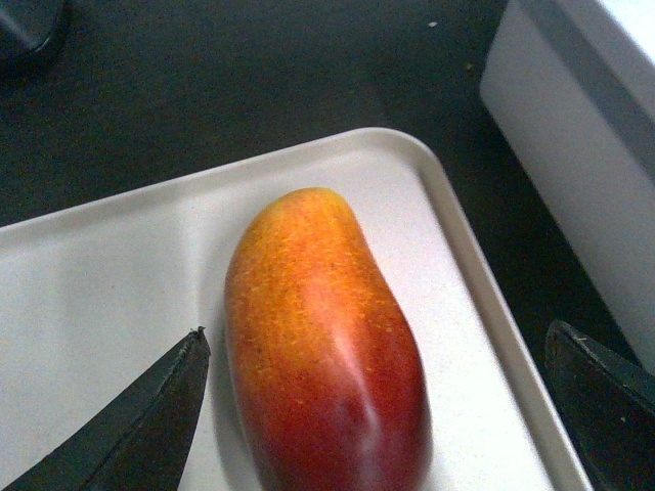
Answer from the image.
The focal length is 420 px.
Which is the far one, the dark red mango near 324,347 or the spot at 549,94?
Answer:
spot at 549,94
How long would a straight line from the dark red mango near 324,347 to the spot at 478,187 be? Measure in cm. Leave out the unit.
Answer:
12.0
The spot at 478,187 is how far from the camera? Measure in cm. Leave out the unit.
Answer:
19.3
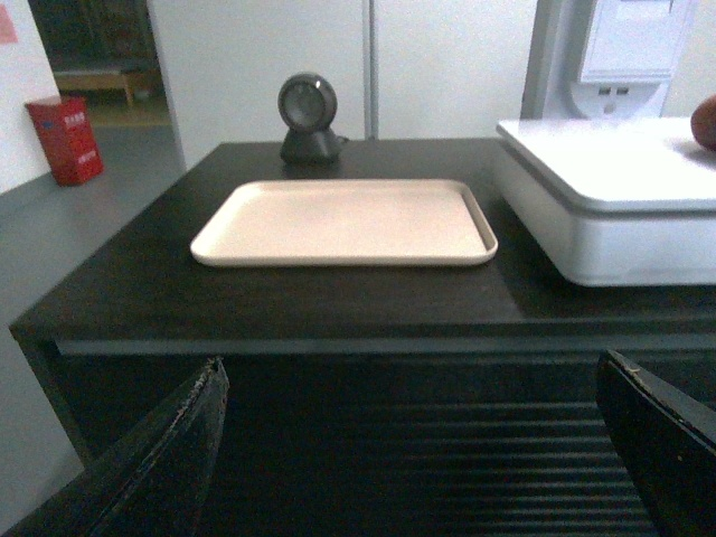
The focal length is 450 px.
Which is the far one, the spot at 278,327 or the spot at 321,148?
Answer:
spot at 321,148
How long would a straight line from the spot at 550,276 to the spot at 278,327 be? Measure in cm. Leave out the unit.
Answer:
24.0
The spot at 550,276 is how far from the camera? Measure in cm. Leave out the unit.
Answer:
39.9
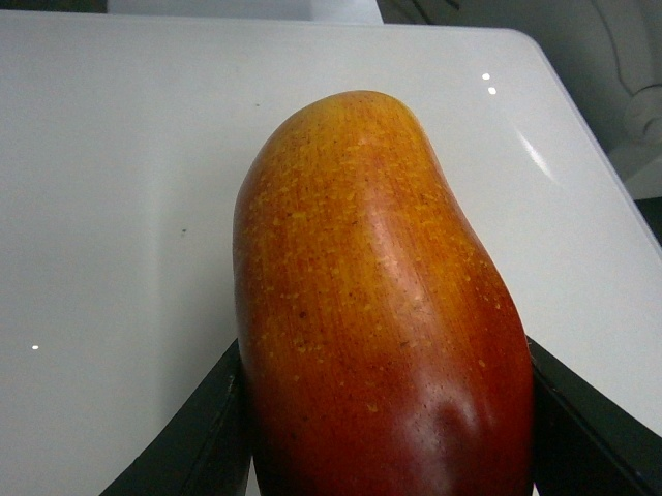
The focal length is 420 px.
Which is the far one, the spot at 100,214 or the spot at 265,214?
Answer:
spot at 100,214
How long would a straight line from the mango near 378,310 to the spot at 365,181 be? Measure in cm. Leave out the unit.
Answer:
2.4
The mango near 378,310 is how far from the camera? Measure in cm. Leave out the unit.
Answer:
6.5
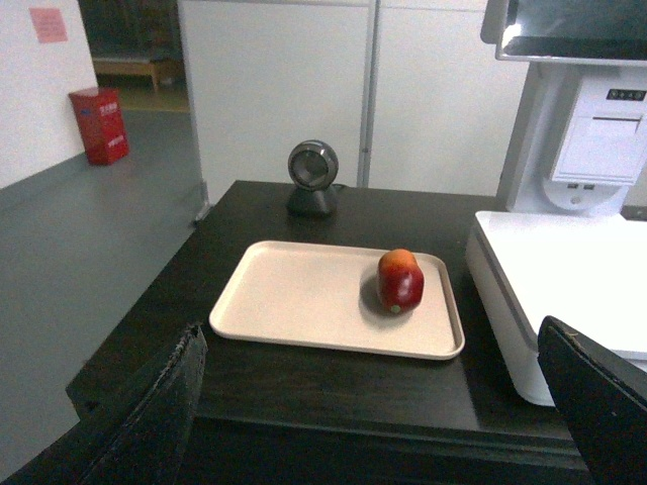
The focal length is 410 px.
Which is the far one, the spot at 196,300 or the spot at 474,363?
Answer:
spot at 196,300
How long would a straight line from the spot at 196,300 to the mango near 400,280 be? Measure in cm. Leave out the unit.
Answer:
26.3
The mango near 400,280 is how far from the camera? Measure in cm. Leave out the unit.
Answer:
49.3
